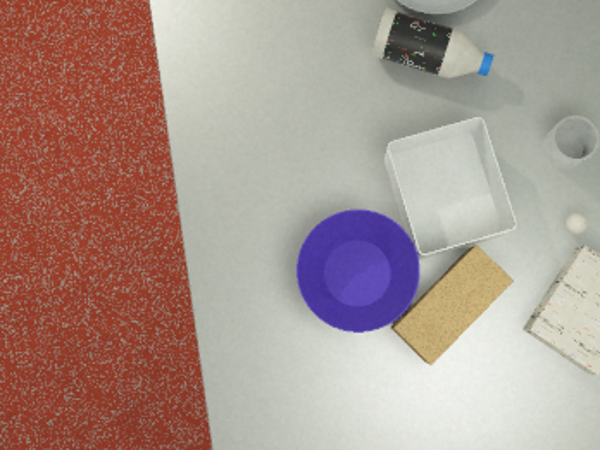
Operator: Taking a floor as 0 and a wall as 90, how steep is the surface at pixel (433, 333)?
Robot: 0°
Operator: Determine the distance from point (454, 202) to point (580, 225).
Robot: 170 mm
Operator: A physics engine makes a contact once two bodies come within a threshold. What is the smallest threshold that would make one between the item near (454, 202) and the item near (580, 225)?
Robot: 82 mm
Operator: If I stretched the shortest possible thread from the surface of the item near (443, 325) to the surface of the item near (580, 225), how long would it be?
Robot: 114 mm
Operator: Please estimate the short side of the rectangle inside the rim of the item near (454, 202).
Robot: 128 mm
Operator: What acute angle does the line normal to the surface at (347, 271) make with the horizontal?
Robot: 90°
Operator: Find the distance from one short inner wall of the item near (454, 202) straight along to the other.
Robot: 151 mm
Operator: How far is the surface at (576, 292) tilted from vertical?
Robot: 90°
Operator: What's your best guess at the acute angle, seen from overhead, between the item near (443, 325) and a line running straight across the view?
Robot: 45°
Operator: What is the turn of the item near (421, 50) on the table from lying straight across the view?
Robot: 18°
